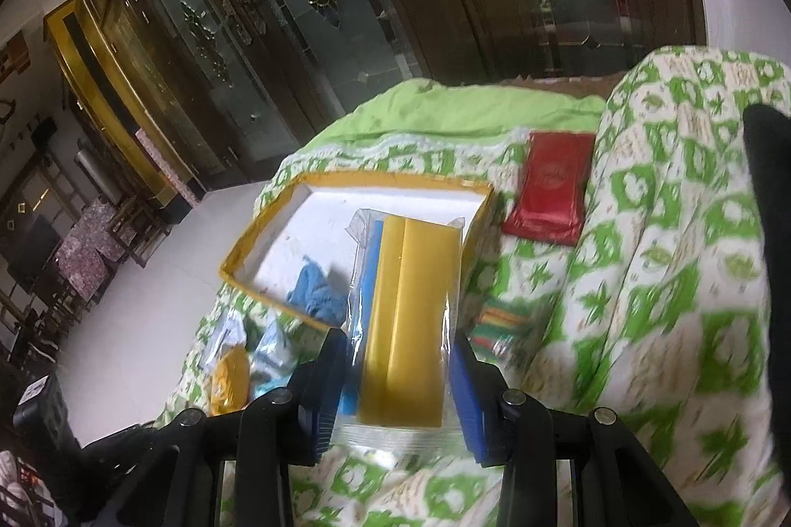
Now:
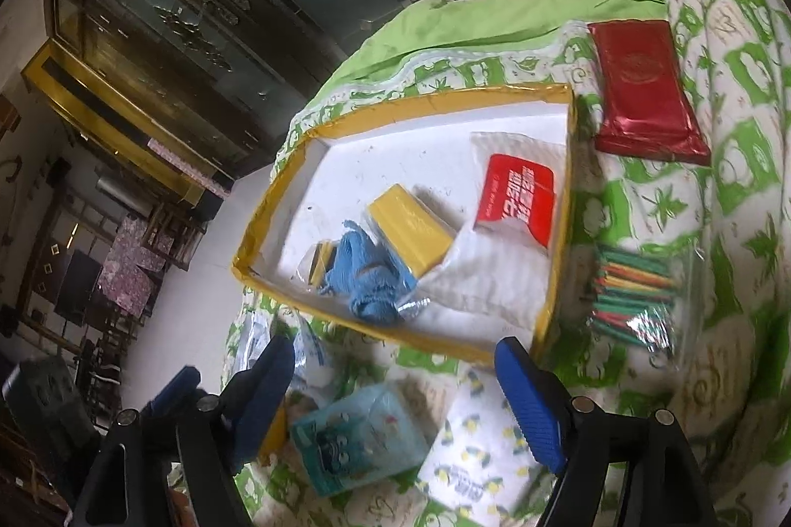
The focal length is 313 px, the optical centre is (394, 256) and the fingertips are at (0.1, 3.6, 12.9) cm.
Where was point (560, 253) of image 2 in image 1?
[454, 298]
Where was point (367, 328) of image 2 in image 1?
[321, 324]
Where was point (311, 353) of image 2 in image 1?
[280, 338]
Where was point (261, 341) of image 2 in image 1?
[233, 332]
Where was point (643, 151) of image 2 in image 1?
[534, 236]
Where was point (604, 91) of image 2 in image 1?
[521, 189]
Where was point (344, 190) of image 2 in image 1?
[318, 229]
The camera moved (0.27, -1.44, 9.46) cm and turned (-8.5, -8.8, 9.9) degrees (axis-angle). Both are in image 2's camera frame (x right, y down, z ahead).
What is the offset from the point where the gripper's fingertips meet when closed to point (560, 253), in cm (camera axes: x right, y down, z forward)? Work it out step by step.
Match in image 1: (454, 298)
Lens distortion: too large to triangulate
Depth by eye: about 12.2 cm
Right of the camera: about 7.2 cm
Down from the camera: about -0.1 cm
From the fingertips = (right, down, depth) - fingertips = (7.2, -0.1, 12.2) - (0.1, 3.6, 12.9) = (7.1, -3.7, -0.7) cm
Would the fingertips close on that exact spot? no
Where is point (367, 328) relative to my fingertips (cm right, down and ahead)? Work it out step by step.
Match in image 1: (321, 324)
Lens distortion: small
Corrected for the turn = (321, 324) rotated by (8.5, 8.8, -9.9) degrees = (379, 283)
Parallax in y = 283 - 328 = -45 px
Pixels from centre = 283 - 256 = 27 px
Depth = (focal length * move down - pixels from centre * move ahead) / parallax = (313 * (-1.44) - 27 * 9.46) / (-45) = (-450.72 - 255.42) / (-45) = -706.14 / (-45) = 15.7 cm
Right of the camera = (x - centre x) * depth / focal length = (367 - 394) * 15.7 / 313 = -1.4 cm
Down from the camera = (y - centre y) * depth / focal length = (328 - 256) * 15.7 / 313 = 3.6 cm
From the fingertips = (right, down, depth) - fingertips = (-1.4, 3.6, 15.7) - (0.1, 3.6, 12.9) = (-1.5, 0.0, 2.8) cm
Would the fingertips close on that exact spot? no
